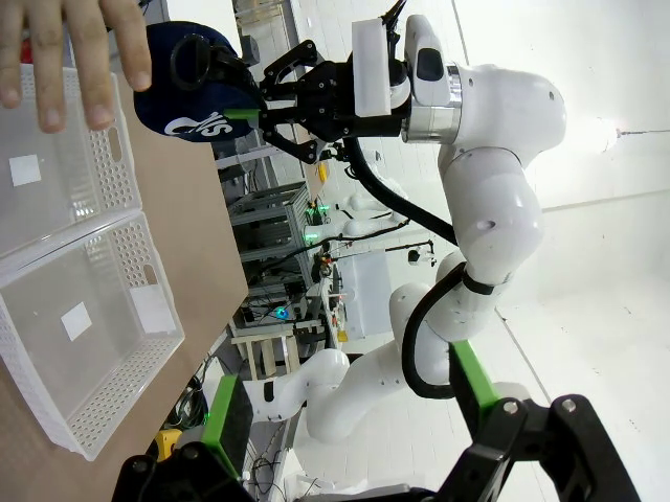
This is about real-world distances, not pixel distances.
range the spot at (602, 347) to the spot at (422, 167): 7.6 feet
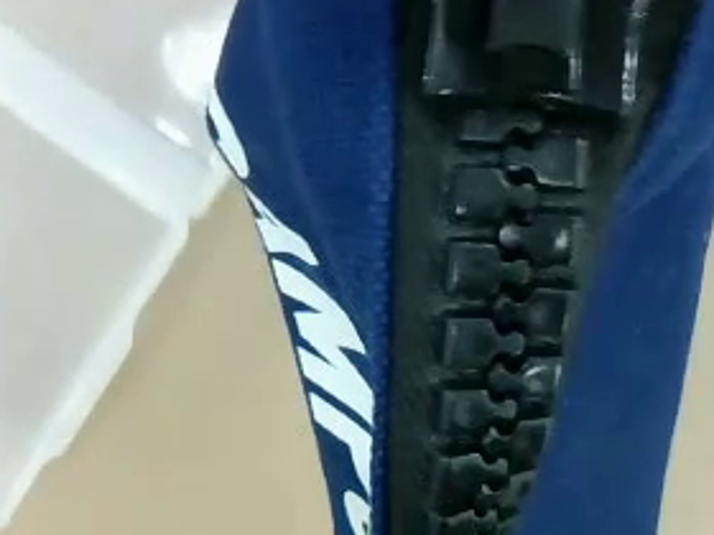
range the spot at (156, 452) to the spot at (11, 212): 0.5 feet
